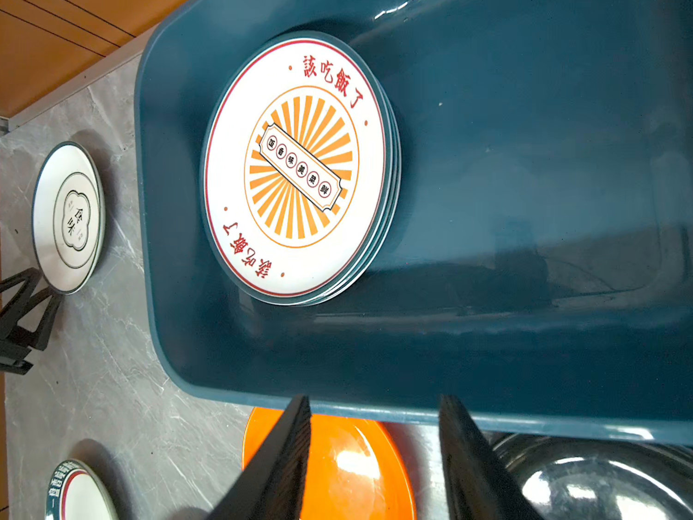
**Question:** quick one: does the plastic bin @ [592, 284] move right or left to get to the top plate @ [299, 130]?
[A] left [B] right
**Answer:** [A] left

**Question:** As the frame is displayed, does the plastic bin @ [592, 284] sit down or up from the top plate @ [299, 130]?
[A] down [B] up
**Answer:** [A] down

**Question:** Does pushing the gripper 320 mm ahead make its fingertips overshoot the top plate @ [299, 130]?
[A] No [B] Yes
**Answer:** [B] Yes

